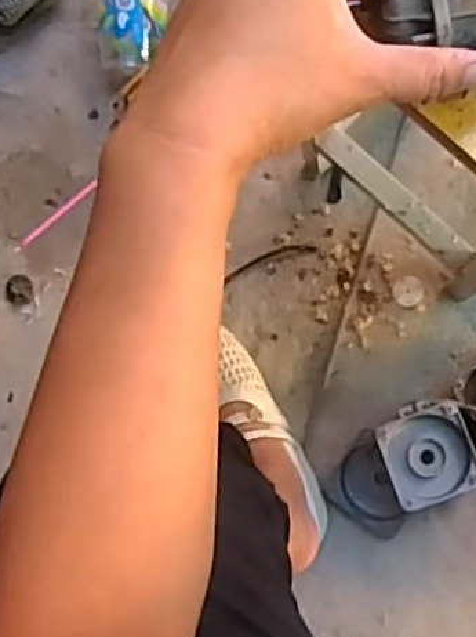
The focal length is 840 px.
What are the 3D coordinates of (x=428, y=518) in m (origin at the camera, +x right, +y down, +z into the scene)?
(0.193, 0.202, 0.833)

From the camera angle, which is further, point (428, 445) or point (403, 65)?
point (428, 445)

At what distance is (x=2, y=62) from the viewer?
90.8cm

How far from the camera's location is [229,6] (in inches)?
12.06

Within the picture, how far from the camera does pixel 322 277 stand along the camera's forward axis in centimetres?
85.5

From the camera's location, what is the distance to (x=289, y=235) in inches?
33.98

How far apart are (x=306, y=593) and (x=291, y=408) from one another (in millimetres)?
183

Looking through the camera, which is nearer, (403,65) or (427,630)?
(403,65)

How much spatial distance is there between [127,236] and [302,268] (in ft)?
1.834

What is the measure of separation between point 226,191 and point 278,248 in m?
0.557

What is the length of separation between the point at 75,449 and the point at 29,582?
48 millimetres

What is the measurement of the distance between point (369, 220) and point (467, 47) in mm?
518

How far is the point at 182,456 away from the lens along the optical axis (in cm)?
32.3

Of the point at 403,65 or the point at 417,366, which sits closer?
the point at 403,65

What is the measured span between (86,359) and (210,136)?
3.67 inches

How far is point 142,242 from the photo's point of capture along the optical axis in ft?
1.018

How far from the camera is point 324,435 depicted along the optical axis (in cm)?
85.4

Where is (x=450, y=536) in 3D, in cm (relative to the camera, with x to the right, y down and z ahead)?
(21.5, 21.9, 82.8)

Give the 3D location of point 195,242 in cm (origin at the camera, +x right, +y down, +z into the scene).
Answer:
(-1.5, -2.8, 31.3)

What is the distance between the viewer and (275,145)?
1.044 feet

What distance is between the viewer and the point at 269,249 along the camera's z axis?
87.0 centimetres
